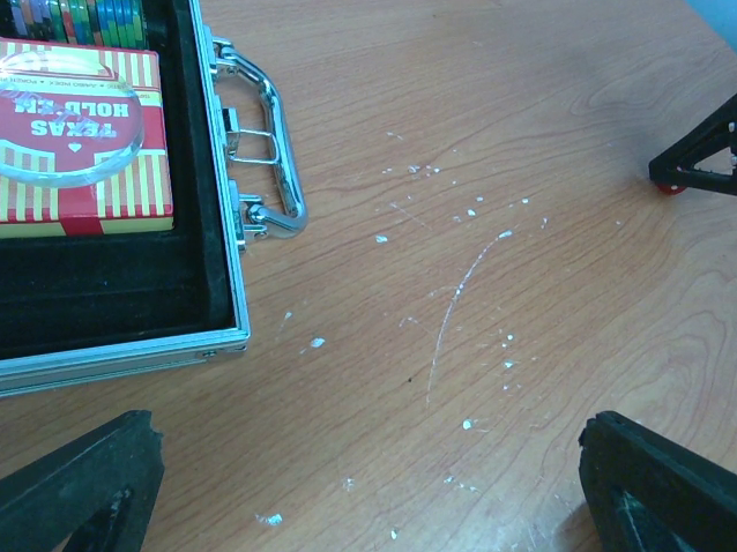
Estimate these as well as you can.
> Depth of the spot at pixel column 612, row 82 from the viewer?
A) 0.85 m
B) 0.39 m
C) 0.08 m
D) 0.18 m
B)
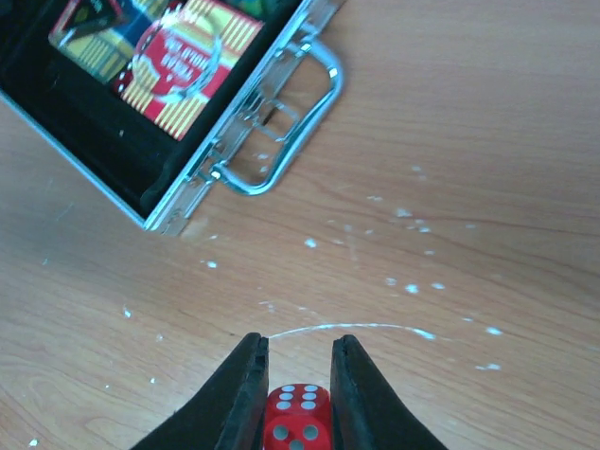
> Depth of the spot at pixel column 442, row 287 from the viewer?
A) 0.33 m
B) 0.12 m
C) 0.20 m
C)
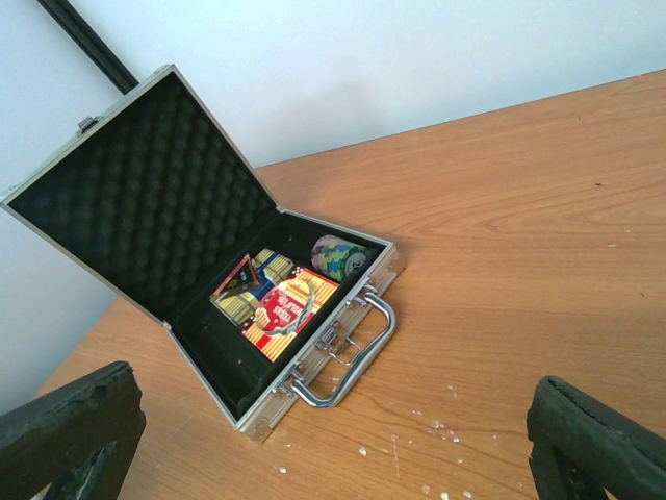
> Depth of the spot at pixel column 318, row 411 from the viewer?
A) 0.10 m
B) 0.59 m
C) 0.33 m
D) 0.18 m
C)
